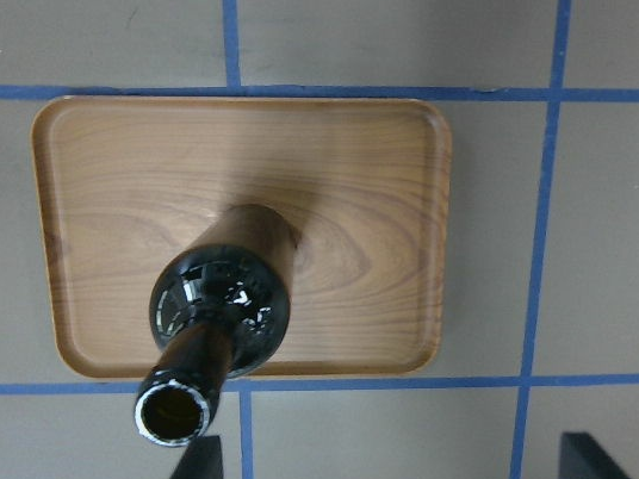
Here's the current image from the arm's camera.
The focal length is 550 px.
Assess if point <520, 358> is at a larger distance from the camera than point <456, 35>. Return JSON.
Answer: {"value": true}
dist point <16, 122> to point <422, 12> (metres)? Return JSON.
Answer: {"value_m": 0.310}
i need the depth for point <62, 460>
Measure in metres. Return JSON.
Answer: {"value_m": 0.488}
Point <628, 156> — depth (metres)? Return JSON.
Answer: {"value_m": 0.427}
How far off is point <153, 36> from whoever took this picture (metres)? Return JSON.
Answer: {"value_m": 0.405}
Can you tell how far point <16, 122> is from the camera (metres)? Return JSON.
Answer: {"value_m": 0.419}
